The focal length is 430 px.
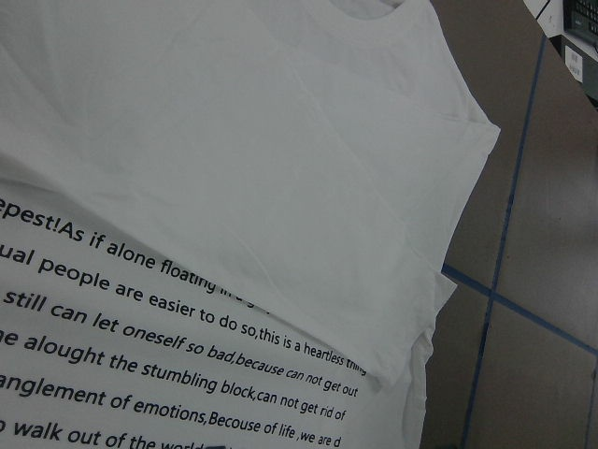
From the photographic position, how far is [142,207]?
10.87 inches

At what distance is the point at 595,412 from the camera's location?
77.0 centimetres

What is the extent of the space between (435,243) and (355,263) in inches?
4.59

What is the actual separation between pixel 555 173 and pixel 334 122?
45.9cm

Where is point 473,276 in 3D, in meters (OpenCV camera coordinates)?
(0.208, 0.059, 0.521)

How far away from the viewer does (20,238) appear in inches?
9.30

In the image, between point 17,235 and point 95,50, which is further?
point 95,50

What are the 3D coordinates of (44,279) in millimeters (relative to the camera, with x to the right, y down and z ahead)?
(-143, 29, 243)

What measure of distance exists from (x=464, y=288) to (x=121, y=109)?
0.415 metres

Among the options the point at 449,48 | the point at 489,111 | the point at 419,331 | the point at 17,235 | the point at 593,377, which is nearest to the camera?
the point at 17,235

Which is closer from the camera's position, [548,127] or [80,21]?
[80,21]

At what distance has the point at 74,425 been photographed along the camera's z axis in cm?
25.4

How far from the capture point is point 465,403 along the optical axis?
51.2 cm

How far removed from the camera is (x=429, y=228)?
45.5 centimetres

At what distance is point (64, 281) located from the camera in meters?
0.250

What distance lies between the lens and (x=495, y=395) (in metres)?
0.553

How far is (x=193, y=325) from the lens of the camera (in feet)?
0.975

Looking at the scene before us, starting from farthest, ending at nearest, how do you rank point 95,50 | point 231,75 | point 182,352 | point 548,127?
point 548,127 → point 231,75 → point 182,352 → point 95,50

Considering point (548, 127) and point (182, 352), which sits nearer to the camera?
point (182, 352)

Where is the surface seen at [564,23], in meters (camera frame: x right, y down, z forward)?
(0.569, -0.435, 0.925)

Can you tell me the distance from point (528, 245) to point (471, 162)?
0.192 meters

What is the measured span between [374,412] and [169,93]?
329 millimetres

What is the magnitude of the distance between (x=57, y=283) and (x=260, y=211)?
14.4 cm
